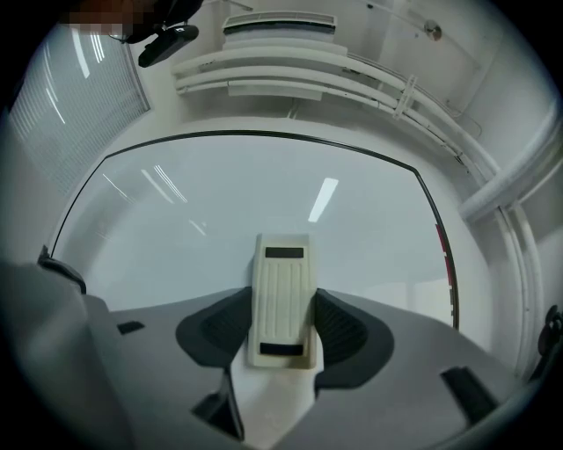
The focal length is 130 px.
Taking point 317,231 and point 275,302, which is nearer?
point 275,302

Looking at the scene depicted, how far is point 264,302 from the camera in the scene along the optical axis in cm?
9.2

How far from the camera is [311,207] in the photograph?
17.7 centimetres

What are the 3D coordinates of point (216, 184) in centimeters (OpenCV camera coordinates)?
(-10.3, -6.2, 19.0)

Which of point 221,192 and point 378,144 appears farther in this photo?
point 378,144

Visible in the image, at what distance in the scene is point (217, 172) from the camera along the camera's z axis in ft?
0.66

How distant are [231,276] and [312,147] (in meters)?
0.27

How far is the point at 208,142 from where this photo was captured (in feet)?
0.81

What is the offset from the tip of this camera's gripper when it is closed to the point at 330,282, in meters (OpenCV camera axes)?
(0.059, 0.012, 0.028)

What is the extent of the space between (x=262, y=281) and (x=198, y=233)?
0.11 m

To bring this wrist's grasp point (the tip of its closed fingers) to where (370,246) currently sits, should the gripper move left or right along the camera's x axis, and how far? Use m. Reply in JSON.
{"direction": "right", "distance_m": 0.123}

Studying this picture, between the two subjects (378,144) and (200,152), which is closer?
(200,152)

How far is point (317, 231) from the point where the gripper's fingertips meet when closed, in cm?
8.6

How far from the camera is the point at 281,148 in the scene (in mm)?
238

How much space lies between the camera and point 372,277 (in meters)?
0.14

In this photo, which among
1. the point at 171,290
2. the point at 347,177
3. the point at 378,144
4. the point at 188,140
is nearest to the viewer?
the point at 171,290

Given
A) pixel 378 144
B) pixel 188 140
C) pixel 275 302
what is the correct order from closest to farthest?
1. pixel 275 302
2. pixel 188 140
3. pixel 378 144

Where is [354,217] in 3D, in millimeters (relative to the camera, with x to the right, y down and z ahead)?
(100, -9, 174)

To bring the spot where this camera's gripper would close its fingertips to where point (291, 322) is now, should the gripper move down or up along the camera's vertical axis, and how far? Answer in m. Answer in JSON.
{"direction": "down", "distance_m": 0.020}

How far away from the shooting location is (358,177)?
8.39 inches

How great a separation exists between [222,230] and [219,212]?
2.8cm

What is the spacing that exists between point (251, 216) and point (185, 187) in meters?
0.13

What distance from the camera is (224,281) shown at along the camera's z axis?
0.13 m

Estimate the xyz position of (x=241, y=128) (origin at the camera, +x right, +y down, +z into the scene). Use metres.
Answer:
(-0.322, -0.746, 0.884)

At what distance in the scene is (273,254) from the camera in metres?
0.10

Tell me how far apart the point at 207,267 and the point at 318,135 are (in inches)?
42.42

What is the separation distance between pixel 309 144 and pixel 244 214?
20.5 cm
